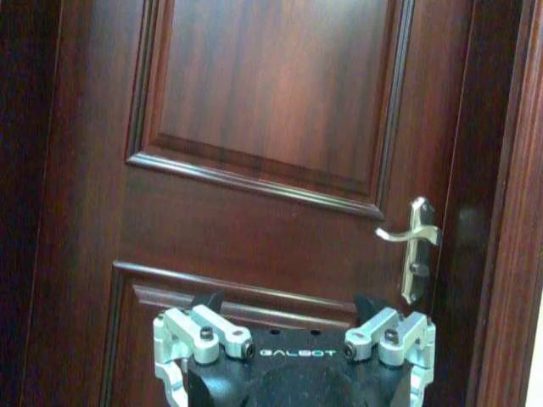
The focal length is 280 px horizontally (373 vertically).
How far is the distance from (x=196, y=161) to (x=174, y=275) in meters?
0.15

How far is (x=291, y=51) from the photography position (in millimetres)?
469

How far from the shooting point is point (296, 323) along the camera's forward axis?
1.626 feet

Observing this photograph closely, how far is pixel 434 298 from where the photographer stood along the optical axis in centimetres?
50.3

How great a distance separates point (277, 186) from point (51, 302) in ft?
1.28

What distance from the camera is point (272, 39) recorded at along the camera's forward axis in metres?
0.46

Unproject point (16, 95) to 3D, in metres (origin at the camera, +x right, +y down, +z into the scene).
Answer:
(-0.340, -0.111, 0.364)

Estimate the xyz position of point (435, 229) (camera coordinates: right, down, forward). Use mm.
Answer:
(275, 29, 469)

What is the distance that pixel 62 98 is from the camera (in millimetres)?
425

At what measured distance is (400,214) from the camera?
509 mm

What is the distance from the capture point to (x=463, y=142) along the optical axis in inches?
19.13

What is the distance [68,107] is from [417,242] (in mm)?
602

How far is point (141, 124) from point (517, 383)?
64.0 centimetres

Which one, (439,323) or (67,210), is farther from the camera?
(439,323)

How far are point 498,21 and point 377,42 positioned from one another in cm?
18.9

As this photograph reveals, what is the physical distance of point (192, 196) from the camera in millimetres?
466

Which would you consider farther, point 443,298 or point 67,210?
point 443,298

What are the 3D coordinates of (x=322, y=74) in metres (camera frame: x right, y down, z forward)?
(0.083, -0.173, 0.479)

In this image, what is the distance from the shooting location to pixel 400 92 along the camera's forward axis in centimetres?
49.6

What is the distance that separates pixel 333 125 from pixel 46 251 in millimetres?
494

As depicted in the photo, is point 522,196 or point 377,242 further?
point 377,242
